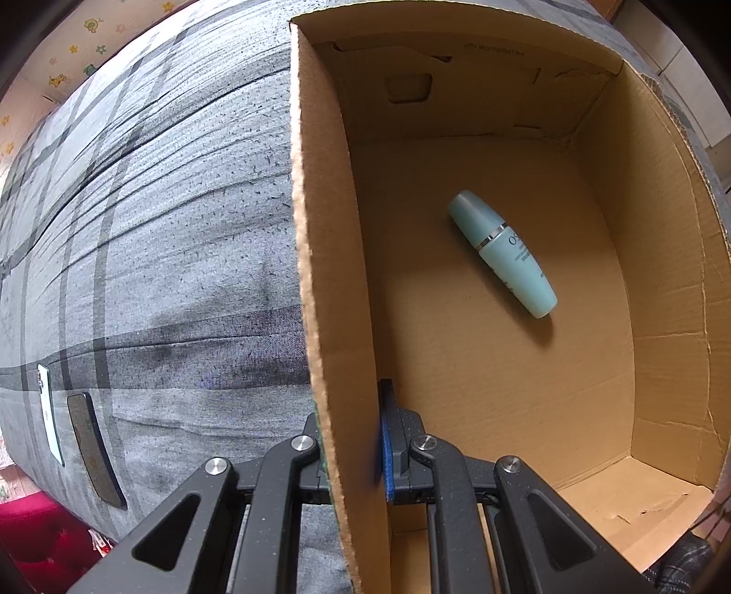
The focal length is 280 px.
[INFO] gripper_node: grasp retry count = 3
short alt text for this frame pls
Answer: Gripper at edge of open cardboard box
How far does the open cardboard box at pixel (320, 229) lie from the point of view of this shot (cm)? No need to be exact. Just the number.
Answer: 7
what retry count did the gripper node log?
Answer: 3
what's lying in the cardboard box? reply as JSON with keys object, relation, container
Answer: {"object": "small bottle", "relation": "in", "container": "cardboard box"}
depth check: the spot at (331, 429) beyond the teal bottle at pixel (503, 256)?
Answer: Nope
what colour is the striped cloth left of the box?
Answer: It's grey with darker stripes.
